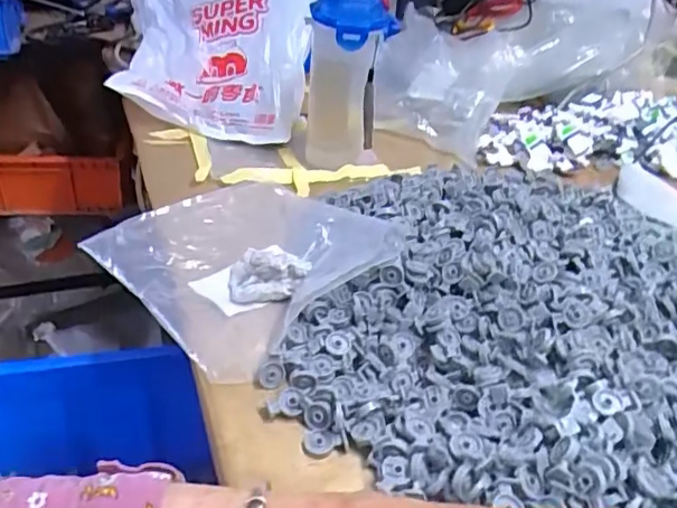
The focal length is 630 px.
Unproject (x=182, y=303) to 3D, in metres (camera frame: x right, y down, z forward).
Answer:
(-0.124, 0.040, 0.495)

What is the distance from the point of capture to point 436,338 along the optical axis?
0.482m

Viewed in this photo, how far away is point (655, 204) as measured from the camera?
0.753m

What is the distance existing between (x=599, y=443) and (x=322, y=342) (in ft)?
0.647

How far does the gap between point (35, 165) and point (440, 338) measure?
895 mm

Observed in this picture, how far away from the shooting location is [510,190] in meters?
0.603

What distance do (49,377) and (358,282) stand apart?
1.452ft

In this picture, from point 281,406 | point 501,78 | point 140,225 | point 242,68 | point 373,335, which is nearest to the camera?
point 281,406

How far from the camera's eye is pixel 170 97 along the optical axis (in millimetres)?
763

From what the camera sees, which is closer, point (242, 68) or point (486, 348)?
point (486, 348)

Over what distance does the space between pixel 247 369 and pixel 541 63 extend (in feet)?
1.980

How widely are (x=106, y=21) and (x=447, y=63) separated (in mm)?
748

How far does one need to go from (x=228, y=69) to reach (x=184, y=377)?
38.5 cm

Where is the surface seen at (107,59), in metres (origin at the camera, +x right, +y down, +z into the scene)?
(-0.369, -0.311, 0.996)

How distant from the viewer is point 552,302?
499 millimetres

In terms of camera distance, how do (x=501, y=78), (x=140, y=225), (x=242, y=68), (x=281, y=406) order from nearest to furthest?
(x=281, y=406)
(x=140, y=225)
(x=242, y=68)
(x=501, y=78)

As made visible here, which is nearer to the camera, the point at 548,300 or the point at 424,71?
the point at 548,300

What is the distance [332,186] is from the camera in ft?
2.311

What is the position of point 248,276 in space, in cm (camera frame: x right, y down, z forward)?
(-7.5, 1.9, 52.4)

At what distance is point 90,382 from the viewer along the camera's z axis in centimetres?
75.3

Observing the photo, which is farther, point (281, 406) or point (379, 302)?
point (379, 302)

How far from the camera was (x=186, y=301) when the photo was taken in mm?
503

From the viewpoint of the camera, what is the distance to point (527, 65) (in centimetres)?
84.0
